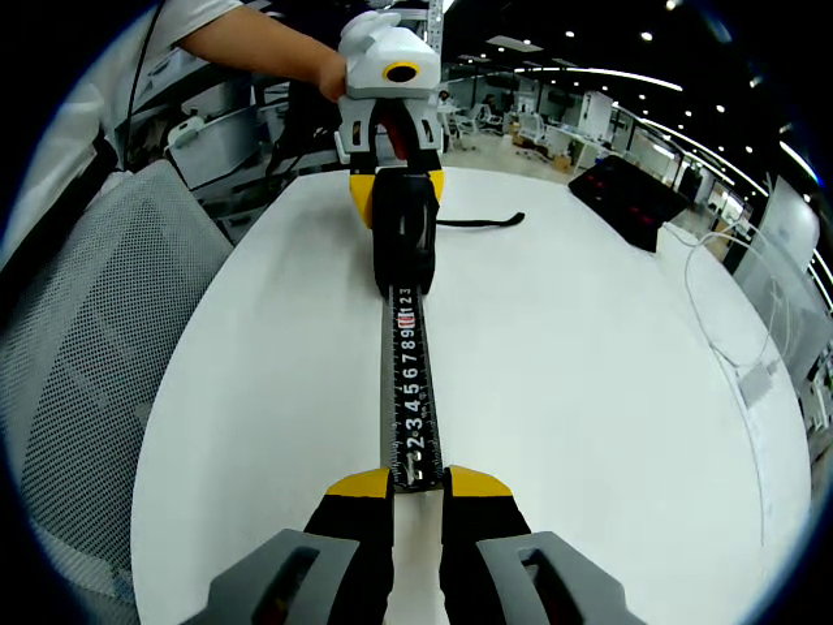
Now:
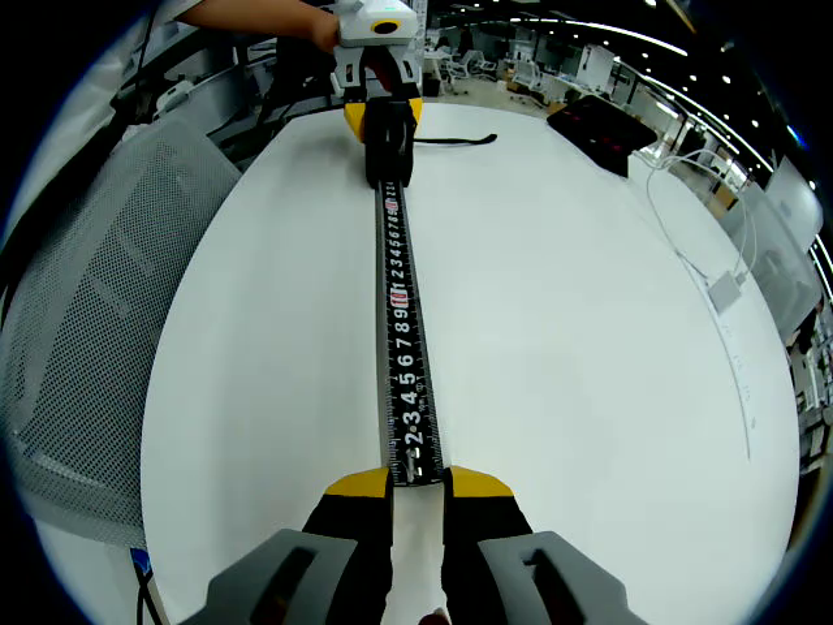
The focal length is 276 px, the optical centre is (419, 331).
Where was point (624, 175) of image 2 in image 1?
[652, 249]
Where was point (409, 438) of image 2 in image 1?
moved
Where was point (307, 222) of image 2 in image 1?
[302, 339]
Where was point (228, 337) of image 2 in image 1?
[211, 490]
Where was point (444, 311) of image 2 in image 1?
hidden
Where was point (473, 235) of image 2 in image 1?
[510, 371]
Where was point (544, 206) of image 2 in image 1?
[585, 314]
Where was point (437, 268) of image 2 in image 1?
[468, 429]
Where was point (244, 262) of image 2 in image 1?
[225, 386]
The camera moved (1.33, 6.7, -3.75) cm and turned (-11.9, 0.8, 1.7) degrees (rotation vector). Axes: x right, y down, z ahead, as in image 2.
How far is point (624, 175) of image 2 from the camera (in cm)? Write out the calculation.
In image 1: (652, 249)
Lens distortion: too large to triangulate
Estimated depth ≈ 33.3 cm
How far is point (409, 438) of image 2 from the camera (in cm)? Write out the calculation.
In image 1: it moved, so can't triangulate
Estimated depth ≈ 12.0 cm
